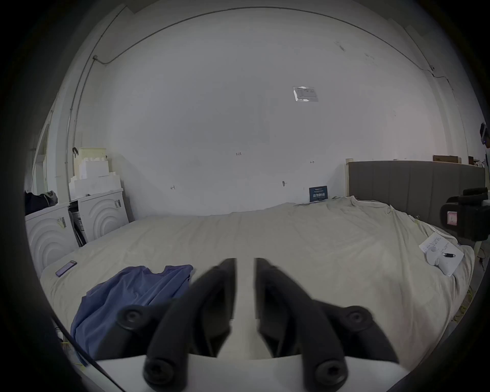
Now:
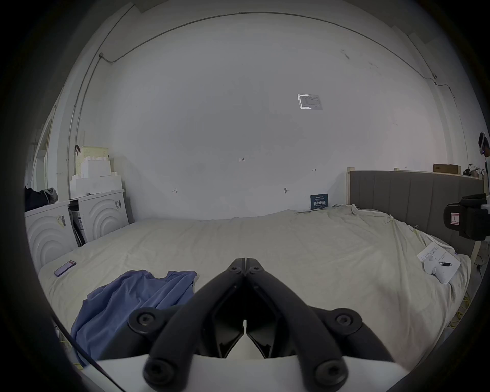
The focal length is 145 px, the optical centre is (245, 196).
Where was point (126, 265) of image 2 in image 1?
[125, 262]
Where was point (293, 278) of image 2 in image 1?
[290, 270]
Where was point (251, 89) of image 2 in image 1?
[246, 84]
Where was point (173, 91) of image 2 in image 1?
[168, 89]
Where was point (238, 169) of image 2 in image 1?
[235, 163]
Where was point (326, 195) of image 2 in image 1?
[325, 187]
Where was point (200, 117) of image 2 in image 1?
[196, 113]
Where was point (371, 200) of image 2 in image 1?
[371, 191]
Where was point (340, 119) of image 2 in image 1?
[337, 111]
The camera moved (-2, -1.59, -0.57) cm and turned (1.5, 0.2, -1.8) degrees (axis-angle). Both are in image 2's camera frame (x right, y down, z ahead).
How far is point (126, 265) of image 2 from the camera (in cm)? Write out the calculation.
Match in image 1: (125, 262)
Lens distortion: too large to triangulate
Depth by eye ≈ 44.5 cm
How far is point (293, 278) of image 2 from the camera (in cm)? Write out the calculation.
Match in image 1: (290, 270)
Lens distortion: too large to triangulate
Depth by eye ≈ 38.9 cm
